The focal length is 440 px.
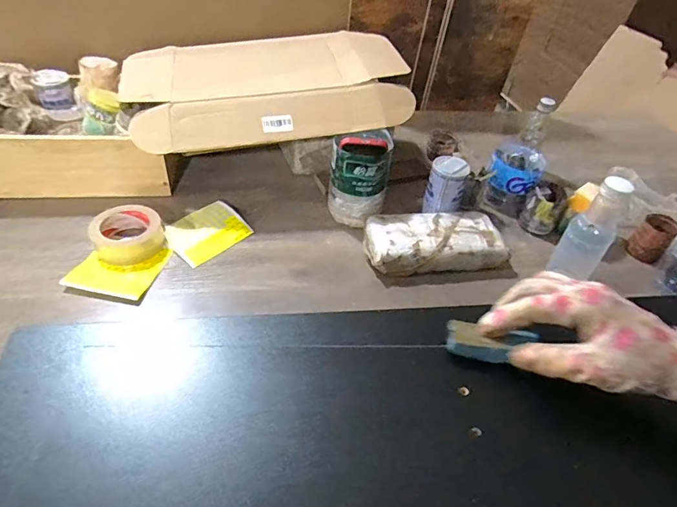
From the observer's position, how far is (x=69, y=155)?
0.781m

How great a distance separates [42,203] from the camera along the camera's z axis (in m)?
0.819

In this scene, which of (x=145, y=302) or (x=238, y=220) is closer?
(x=145, y=302)

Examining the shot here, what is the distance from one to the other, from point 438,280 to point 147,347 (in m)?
0.458

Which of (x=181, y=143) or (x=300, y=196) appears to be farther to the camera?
(x=300, y=196)

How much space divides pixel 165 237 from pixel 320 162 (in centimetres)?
35.1

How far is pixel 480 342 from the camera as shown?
0.350 metres

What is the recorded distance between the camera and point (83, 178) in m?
0.801

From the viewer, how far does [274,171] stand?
0.943 metres

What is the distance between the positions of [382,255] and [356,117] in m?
0.252

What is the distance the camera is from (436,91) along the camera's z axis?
1227mm

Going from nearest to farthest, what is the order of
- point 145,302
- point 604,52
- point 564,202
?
point 145,302
point 564,202
point 604,52

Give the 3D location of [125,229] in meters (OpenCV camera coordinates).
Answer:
(-0.377, -0.043, 0.784)

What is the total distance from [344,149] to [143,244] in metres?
0.369

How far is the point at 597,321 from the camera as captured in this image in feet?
0.992

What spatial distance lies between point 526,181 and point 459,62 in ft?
1.589

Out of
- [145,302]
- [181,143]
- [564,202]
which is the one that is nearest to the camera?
[145,302]

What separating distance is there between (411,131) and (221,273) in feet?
2.156

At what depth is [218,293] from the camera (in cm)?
68.3

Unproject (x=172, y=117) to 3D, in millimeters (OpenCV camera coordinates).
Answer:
(-283, -233, 755)

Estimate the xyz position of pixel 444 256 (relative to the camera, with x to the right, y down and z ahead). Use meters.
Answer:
(0.175, 0.005, 0.731)

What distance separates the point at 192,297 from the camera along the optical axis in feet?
2.220

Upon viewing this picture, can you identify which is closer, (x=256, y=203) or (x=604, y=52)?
(x=256, y=203)
